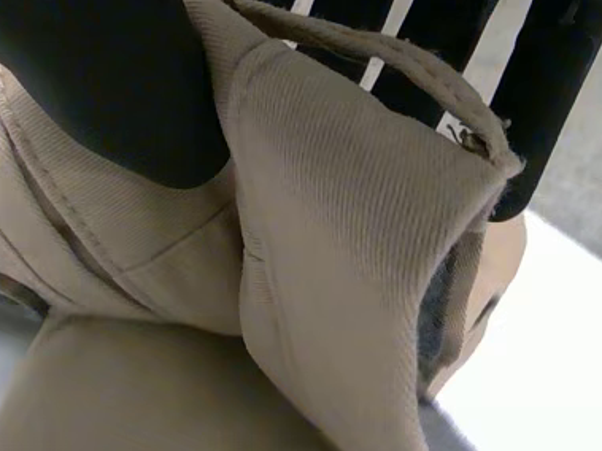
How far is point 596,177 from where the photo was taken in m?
0.53

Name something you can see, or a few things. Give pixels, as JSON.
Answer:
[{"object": "crumpled beige cloth garment", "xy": [335, 235]}, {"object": "small dark button", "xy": [10, 289]}]

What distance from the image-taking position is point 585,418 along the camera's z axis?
35.6 centimetres

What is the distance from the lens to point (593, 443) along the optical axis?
0.34m

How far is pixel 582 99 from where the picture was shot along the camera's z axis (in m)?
0.52

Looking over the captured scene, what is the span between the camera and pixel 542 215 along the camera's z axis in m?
0.56

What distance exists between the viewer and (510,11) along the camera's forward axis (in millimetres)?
525

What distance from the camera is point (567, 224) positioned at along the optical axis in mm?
550

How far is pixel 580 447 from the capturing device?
0.34 metres
